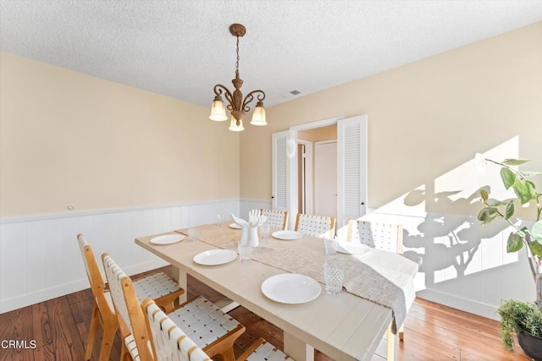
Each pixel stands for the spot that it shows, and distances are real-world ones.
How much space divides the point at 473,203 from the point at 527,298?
32.7 inches

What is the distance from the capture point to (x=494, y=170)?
6.47 ft

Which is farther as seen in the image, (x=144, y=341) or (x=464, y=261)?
(x=464, y=261)

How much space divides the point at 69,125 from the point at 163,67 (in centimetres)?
127

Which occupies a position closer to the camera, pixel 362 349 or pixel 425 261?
pixel 362 349

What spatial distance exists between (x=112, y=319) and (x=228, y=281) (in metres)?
0.84

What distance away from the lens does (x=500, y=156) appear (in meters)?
1.95

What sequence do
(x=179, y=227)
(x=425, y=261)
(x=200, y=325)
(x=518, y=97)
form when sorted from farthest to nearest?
(x=179, y=227) > (x=425, y=261) > (x=518, y=97) > (x=200, y=325)

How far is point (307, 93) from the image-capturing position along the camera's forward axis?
128 inches

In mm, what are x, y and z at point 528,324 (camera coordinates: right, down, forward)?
(1720, 960, 1469)

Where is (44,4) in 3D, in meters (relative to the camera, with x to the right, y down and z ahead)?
(-1.64, -1.28, 1.60)

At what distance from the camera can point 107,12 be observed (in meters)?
1.67

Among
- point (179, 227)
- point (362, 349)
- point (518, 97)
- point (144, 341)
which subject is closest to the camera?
point (362, 349)

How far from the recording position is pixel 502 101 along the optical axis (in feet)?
6.40

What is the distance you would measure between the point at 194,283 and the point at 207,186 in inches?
64.9

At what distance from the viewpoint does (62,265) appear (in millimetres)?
2463

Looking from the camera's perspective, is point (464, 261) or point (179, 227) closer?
point (464, 261)

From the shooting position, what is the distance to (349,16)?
172 cm

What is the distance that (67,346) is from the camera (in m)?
1.71

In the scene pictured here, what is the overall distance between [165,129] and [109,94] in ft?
2.52

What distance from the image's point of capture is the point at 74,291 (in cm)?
251

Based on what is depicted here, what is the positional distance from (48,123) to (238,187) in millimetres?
2734

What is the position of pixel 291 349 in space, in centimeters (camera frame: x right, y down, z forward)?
(10, 84, 109)
